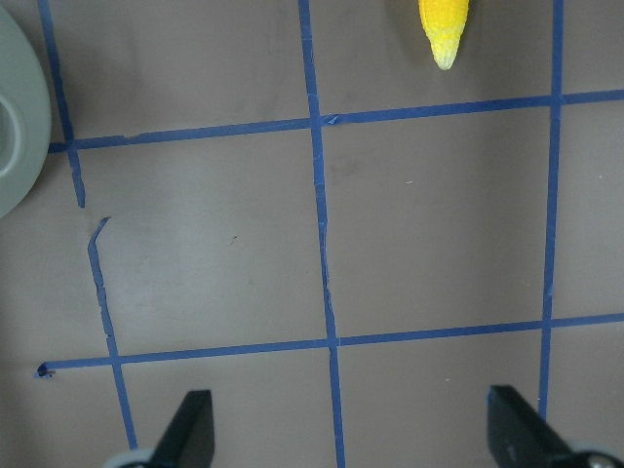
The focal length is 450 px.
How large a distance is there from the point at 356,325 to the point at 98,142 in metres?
0.326

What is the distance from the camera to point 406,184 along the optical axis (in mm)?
460

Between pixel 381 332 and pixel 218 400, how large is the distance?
0.664 feet

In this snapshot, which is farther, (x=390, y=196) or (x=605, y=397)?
(x=605, y=397)

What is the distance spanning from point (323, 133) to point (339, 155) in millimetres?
28

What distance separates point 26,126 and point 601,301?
1.955 ft

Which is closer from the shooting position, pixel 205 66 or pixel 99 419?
pixel 205 66

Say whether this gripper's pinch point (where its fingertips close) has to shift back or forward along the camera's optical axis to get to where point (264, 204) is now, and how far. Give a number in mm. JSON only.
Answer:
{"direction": "forward", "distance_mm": 304}

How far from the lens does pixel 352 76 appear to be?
1.426 feet

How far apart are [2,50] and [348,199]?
327mm

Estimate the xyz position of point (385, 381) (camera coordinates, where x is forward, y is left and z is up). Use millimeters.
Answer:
(515, -82, -166)

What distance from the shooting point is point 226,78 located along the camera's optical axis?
43.5cm

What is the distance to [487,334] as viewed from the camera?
0.501 meters

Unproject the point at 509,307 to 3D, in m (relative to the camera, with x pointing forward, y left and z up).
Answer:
(0.494, -0.214, -0.079)

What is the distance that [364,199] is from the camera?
464 mm

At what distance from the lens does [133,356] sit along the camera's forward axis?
0.506m

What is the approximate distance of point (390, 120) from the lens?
1.459 feet

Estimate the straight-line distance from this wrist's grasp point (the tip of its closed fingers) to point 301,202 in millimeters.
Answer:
318

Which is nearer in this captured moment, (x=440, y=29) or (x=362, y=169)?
(x=440, y=29)

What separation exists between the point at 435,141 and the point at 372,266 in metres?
0.142

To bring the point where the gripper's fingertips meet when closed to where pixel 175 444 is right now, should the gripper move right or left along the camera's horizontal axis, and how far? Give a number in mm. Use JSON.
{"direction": "left", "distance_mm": 47}

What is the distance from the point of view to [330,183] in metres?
0.460

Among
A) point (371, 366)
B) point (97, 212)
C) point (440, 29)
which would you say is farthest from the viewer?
point (371, 366)

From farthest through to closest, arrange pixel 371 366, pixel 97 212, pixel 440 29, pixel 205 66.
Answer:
pixel 371 366 → pixel 97 212 → pixel 205 66 → pixel 440 29

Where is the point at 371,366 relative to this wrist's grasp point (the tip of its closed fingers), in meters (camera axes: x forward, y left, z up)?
(0.350, -0.054, -0.089)

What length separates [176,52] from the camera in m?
0.429

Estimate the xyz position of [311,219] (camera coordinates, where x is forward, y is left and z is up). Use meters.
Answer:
(0.469, 0.002, 0.016)
